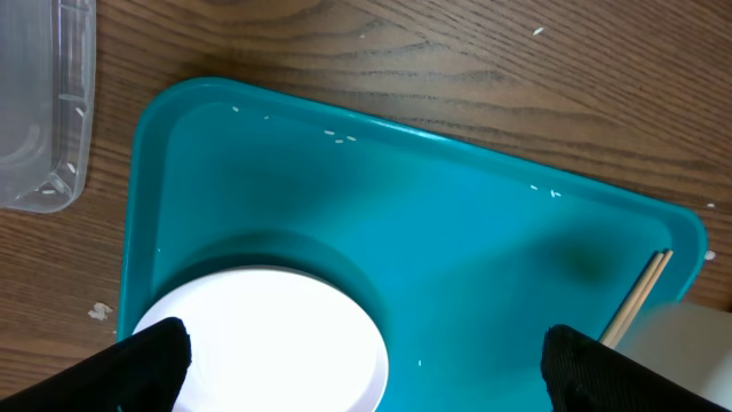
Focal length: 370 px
point (86, 79) distance from lens: 0.210 metres
camera depth of point (285, 270): 0.253 metres
point (337, 341) depth (from camera): 0.285 metres
point (514, 295) depth (from camera): 0.294 metres
depth reading for point (36, 77): 0.207 metres
point (396, 342) depth: 0.298 metres
point (689, 171) distance to camera: 0.272 metres
